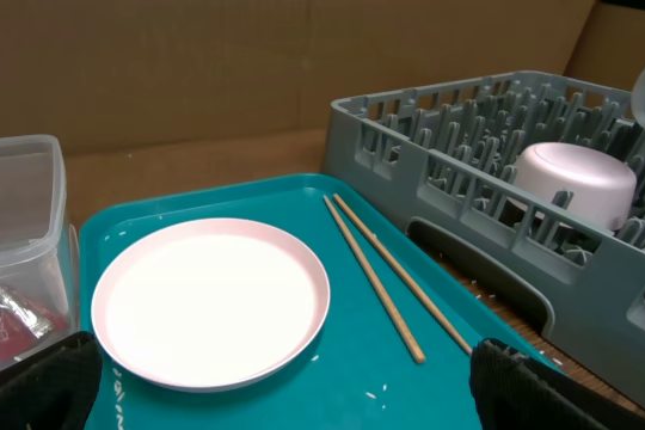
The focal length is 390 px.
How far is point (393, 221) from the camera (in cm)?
43.2
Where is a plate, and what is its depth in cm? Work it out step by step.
Position in the image: (210, 296)
Endpoints: (92, 305), (327, 305)
Apparent size = 327 - 92 = 235 px
True size ≈ 17.7 cm
Distance = focal length × true size / apparent size = 390 × 17.7 / 235 = 29.4 cm
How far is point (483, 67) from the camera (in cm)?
76.1
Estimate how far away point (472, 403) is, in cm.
26.0
